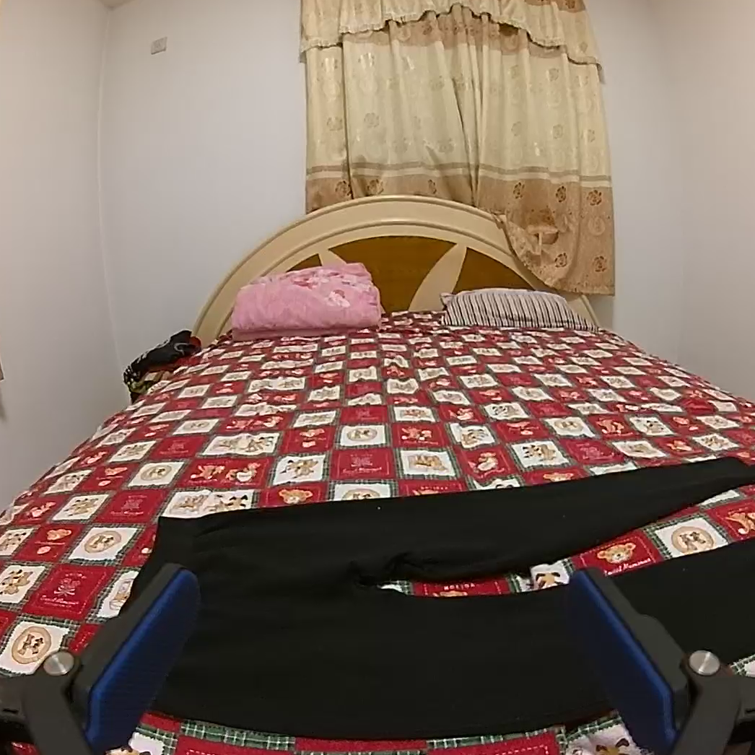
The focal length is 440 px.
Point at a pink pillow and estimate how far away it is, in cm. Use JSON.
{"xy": [318, 299], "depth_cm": 157.3}
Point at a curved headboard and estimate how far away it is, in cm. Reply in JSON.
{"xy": [422, 247], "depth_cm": 182.9}
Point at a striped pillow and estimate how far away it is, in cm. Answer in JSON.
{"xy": [491, 305], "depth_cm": 164.8}
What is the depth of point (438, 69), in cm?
149.1
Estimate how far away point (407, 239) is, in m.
1.815
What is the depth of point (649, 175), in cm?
165.7
